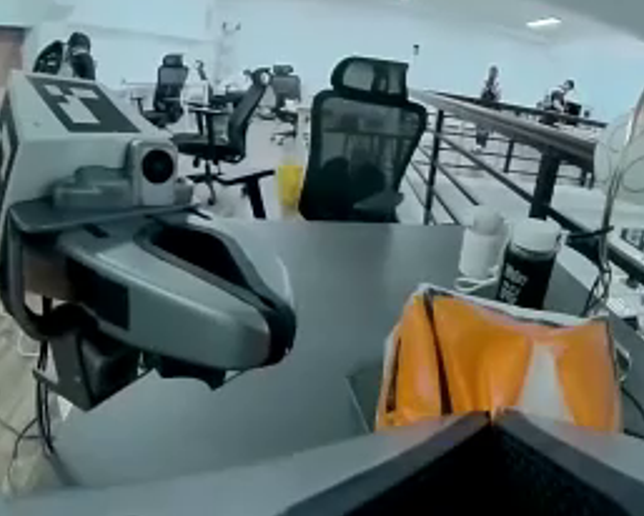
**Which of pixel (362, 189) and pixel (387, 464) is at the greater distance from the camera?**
pixel (362, 189)

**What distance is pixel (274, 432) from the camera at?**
0.398 metres

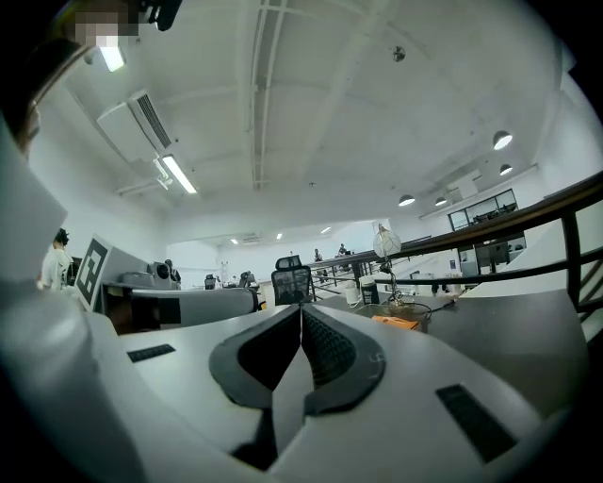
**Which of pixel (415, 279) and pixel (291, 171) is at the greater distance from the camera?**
pixel (291, 171)

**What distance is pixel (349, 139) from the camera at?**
2.752 metres

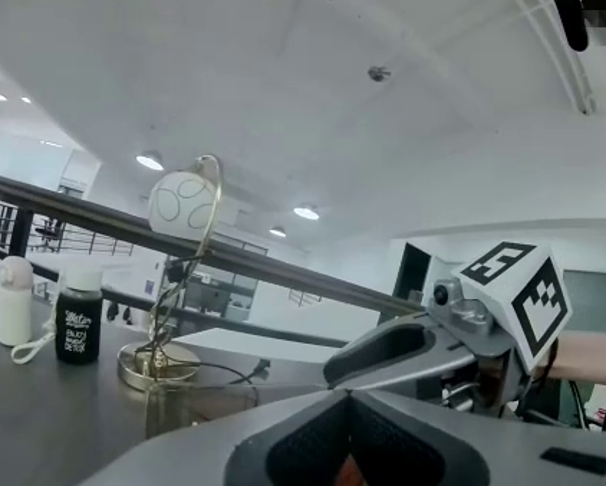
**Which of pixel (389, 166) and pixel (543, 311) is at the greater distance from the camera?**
pixel (389, 166)

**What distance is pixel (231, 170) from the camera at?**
5.120 metres

